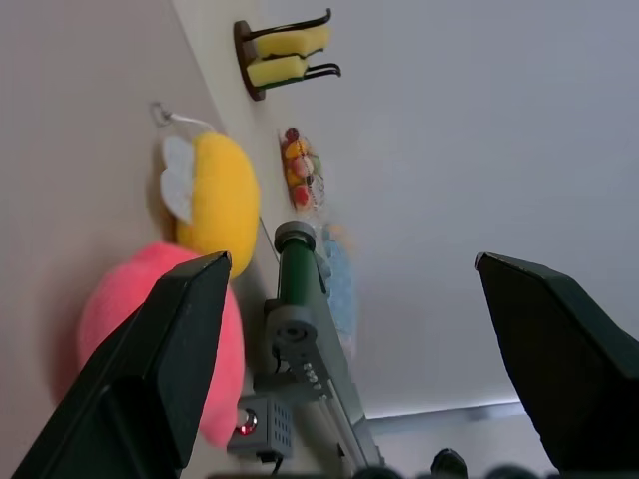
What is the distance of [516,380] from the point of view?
0.281ft

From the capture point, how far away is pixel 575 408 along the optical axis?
6.7 cm

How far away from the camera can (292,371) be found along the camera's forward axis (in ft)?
1.13

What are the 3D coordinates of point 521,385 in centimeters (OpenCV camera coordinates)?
(4.3, 3.1, 8.3)

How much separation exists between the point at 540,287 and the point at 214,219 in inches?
8.30

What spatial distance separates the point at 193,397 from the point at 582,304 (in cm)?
7.4

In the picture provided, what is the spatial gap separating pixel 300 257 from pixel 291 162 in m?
0.33

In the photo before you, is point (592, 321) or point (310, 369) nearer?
point (592, 321)

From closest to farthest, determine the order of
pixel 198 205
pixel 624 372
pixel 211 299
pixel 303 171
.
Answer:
pixel 624 372, pixel 211 299, pixel 198 205, pixel 303 171

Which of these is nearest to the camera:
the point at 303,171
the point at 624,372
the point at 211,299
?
the point at 624,372

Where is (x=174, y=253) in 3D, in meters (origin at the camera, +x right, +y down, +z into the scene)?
(-0.064, 0.006, 0.174)

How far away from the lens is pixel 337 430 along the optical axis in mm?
405

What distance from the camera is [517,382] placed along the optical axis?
0.09 metres

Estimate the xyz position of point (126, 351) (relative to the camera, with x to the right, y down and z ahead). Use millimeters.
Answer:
(-31, 18, 62)

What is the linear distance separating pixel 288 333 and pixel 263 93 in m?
0.39

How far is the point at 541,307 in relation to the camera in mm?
76

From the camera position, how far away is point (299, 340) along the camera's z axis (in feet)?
1.02

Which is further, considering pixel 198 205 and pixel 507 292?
pixel 198 205

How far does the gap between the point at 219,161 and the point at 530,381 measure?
8.95 inches

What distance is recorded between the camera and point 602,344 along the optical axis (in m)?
0.06

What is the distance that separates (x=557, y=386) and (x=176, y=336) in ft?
0.23

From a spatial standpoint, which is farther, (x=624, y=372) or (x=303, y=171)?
(x=303, y=171)

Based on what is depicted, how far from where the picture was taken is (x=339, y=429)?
0.41 meters
